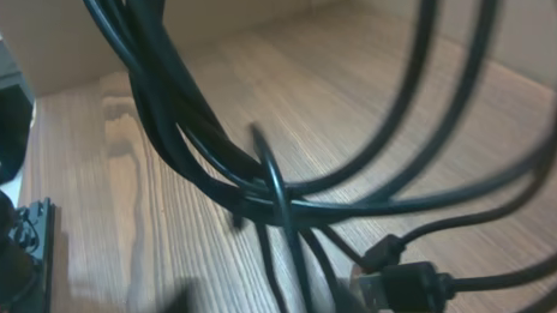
Where along the depth axis is the point at (521, 107), counting from the camera (centimetres)? -> 57.1 cm.
I'm trying to figure out if the point at (67, 205) or the point at (501, 13) is closer to the camera. Which? -> The point at (67, 205).
Camera distance of the point at (63, 280) (centimetres)? -> 45.4 cm.
When you look at this picture and think about how far things are from the camera, which would you say is nearer, the point at (7, 152) or the point at (244, 79)? -> The point at (244, 79).
